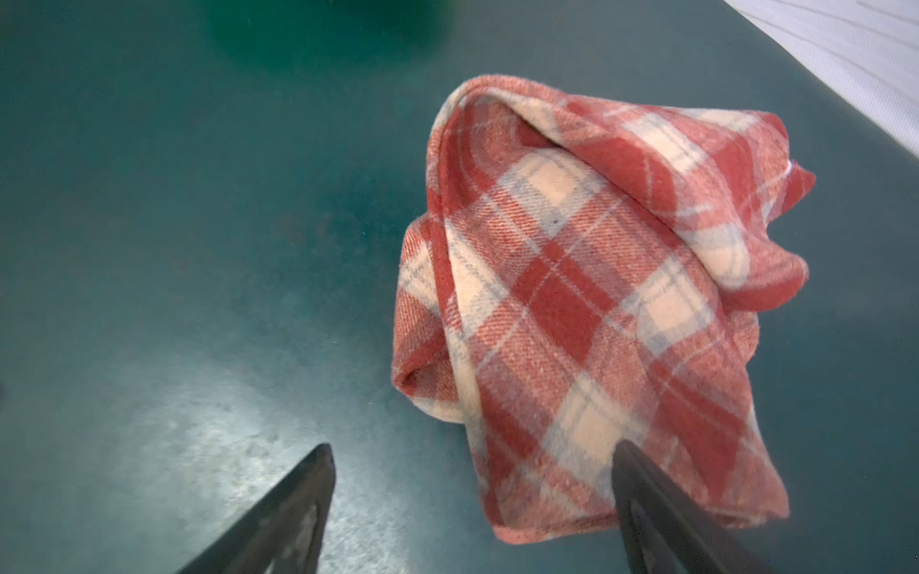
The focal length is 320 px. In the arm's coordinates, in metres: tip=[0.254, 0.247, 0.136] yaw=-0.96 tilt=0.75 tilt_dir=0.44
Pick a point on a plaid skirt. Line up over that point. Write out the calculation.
Plaid skirt: at (571, 278)
Where the gripper would land: (436, 418)
Offset right in the picture: about 0.057 m
Offset up in the picture: about 0.064 m
Picture right, in the arm's axes = (cos(yaw), sin(yaw)) = (cos(-0.96), sin(-0.96)) = (0.574, -0.819)
Picture up, in the arm's axes = (-sin(yaw), cos(yaw)) = (0.819, 0.574)
Move = offset right * picture right + offset up * picture up = 0.057 * (0.574, -0.819) + 0.064 * (0.819, 0.574) = (0.085, -0.010) m
Target = tip + move = (0.254, 0.247) + (0.085, -0.010) = (0.339, 0.237) m
Length of the move = sqrt(0.085^2 + (-0.010)^2) = 0.086 m
Lined up already (within 0.02 m)? 0.086 >= 0.02, so no
